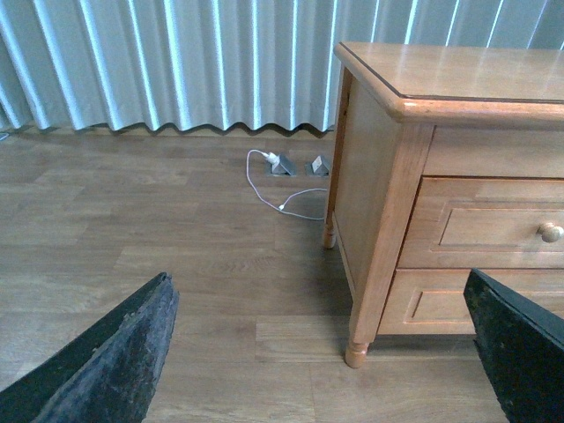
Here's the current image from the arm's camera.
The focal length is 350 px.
Estimate the distance between the camera and the spot at pixel (478, 291). No need to be exact. Answer in a sentence.
I'd estimate 95 mm.

Which is closest to the camera between the spot at pixel (152, 241) and the spot at pixel (189, 45)? Answer in a sentence.
That would be the spot at pixel (152, 241).

What's the depth of the spot at pixel (419, 333) in this frame? No need to be exact. Answer in a sentence.
I'd say 591 mm.

How distant is the spot at pixel (152, 241) from the spot at pixel (478, 291)? No need to be exact. Tell me briefly.
Somewhere around 983 mm.

Compared with the spot at pixel (277, 212), is the spot at pixel (159, 147) farther from the camera?
yes

